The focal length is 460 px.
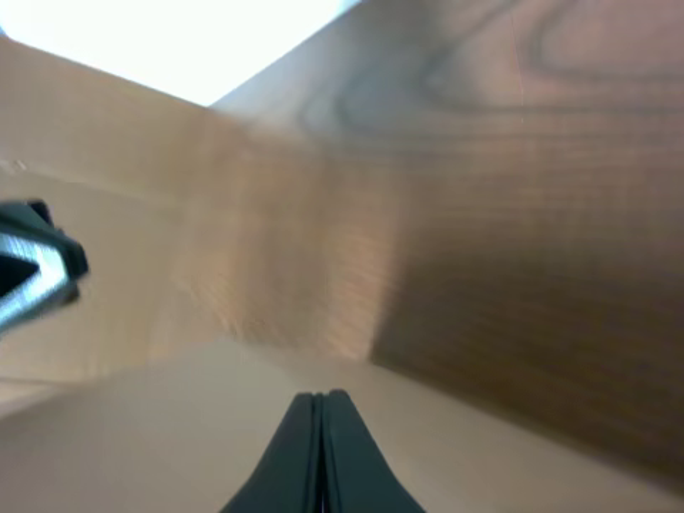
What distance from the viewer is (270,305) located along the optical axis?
1.491 feet

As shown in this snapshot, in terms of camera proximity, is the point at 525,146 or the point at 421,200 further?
the point at 421,200

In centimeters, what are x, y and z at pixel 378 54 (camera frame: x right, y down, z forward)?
(2.8, -15.7, 36.1)

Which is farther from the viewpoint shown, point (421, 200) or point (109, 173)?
point (109, 173)

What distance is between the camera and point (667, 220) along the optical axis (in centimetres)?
17.2

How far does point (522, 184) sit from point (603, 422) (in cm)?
11.1

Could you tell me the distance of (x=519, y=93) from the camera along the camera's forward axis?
0.782ft

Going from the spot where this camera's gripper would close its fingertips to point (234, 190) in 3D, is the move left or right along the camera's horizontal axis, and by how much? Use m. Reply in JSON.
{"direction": "left", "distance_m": 0.140}

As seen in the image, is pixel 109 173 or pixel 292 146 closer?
pixel 292 146

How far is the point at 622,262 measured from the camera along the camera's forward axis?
0.183 meters

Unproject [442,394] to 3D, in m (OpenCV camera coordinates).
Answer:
(0.053, 0.073, 0.247)

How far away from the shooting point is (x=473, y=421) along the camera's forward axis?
0.701 ft

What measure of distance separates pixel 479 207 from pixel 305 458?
0.205 m

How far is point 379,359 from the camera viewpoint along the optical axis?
0.978 ft

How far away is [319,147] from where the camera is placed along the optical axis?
1.382 ft

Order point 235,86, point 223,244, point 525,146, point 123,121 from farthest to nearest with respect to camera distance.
point 123,121 → point 235,86 → point 223,244 → point 525,146

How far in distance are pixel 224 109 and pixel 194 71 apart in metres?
0.091

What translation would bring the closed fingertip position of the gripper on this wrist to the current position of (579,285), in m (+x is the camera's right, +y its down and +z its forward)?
(0.103, -0.022, 0.101)

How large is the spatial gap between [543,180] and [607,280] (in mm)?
56

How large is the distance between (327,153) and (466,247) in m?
0.194

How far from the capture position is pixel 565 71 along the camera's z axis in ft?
0.715

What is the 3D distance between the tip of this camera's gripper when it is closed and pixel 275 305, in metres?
0.352

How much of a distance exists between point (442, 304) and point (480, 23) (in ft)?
0.541

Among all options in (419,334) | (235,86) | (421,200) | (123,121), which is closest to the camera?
(419,334)

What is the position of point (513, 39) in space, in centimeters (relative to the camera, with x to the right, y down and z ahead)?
(9.1, -11.6, 24.8)

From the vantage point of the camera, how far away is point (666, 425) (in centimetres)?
16.2

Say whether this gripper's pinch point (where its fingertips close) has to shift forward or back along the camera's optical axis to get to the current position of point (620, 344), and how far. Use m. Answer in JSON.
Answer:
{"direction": "forward", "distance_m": 0.083}
